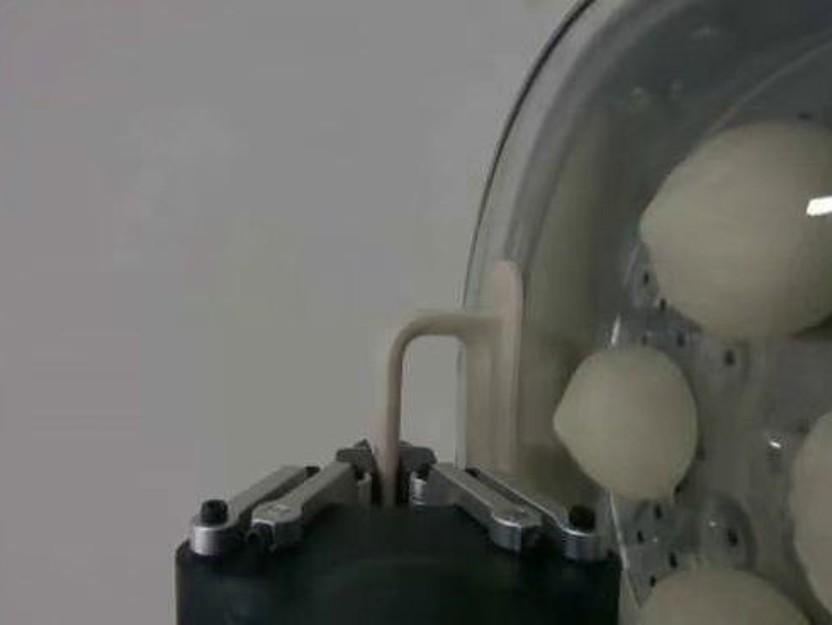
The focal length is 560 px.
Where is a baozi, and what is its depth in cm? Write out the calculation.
Position in the image: (758, 221)
Edge pixels: (727, 129), (802, 330)
Size in pixels = √((802 − 727)² + (330 − 129)²) = 215 px
Actual size ≈ 7.3 cm
Depth = focal length × actual size ÷ size in pixels = 560 × 7.3 ÷ 215 = 19.0 cm
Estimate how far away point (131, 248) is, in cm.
53.4
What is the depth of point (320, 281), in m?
0.53
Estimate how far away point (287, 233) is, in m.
0.53
